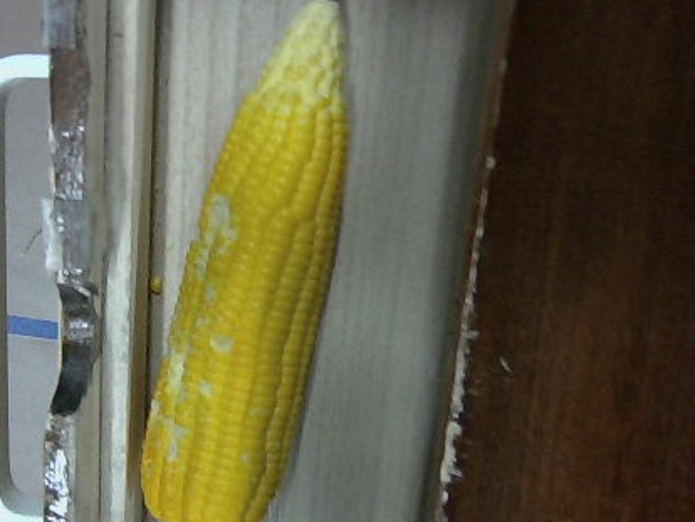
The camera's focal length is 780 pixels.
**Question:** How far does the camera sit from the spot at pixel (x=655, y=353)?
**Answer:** 22 cm

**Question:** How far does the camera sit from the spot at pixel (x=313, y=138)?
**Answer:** 25 cm

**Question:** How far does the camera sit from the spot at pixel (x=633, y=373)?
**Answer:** 22 cm

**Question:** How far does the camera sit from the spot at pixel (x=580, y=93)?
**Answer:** 21 cm

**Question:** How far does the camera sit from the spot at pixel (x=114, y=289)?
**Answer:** 24 cm

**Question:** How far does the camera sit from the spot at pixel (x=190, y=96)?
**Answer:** 27 cm

